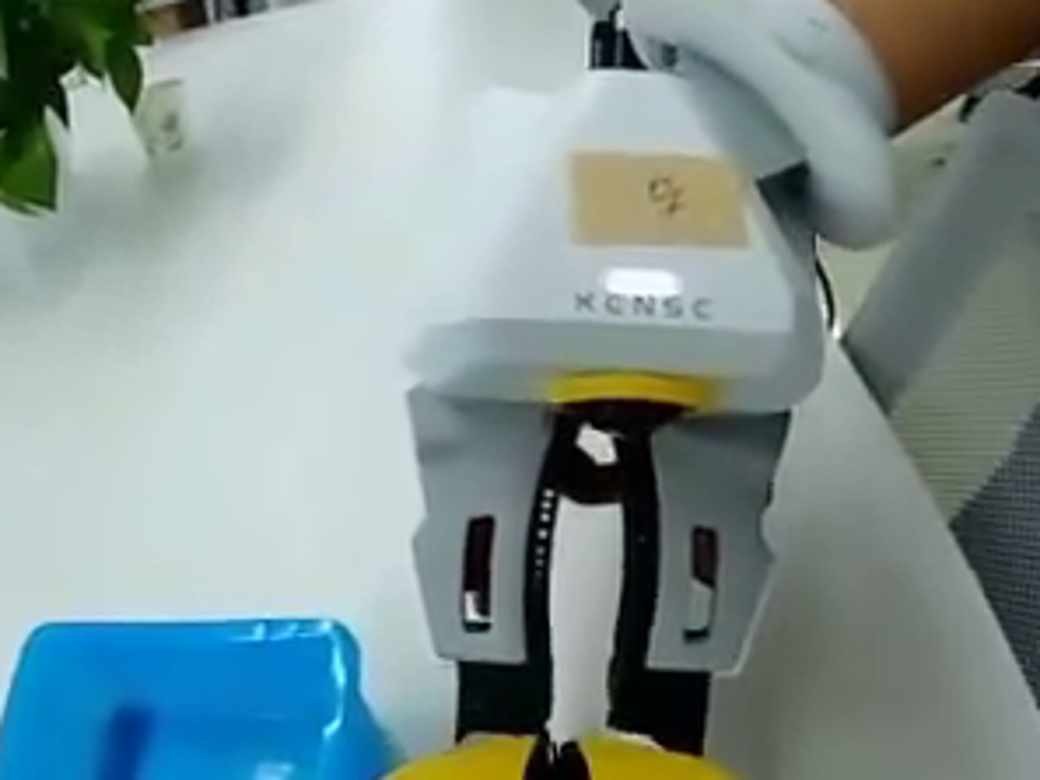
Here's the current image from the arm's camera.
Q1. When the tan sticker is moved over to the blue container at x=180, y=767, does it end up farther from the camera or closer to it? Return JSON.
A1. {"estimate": "farther"}

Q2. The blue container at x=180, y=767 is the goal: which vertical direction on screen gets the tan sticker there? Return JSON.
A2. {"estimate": "down"}

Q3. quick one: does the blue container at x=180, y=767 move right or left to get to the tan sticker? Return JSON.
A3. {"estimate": "right"}

